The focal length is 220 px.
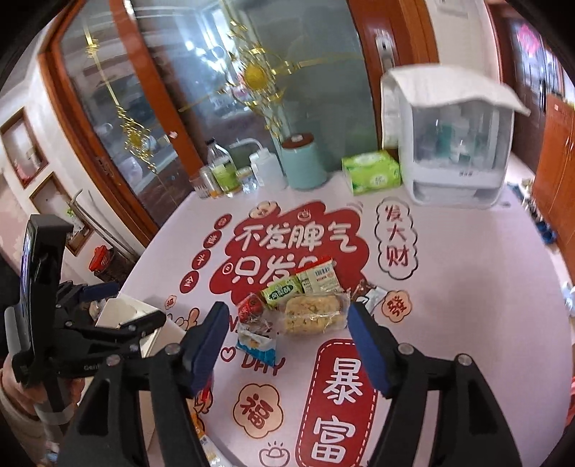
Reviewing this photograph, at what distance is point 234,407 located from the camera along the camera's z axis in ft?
0.875

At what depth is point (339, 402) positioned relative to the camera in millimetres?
239

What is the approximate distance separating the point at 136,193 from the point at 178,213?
1.859ft

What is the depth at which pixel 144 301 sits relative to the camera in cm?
48.2

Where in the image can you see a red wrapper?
[251, 305]

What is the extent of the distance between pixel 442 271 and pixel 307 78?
0.549 metres

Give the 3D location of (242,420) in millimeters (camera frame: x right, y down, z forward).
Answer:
(-70, 259, 249)

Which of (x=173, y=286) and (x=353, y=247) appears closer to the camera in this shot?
(x=353, y=247)

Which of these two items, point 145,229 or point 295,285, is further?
point 145,229

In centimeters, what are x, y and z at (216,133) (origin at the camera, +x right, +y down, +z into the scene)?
(-24.2, -38.1, 63.7)

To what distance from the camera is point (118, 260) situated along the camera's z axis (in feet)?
3.915

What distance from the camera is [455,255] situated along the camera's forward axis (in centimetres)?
32.3

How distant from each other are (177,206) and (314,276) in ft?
3.021

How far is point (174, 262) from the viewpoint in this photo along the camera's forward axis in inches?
21.58

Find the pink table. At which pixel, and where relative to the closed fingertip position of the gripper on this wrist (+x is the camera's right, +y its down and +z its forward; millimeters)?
(467, 287), offset (303, 32, 148)

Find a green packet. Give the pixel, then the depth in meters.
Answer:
(282, 288), 0.376 meters

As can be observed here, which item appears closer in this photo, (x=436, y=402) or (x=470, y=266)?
(x=436, y=402)

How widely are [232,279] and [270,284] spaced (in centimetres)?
9.0

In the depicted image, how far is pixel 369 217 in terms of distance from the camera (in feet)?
1.487

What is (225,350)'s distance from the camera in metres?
0.340
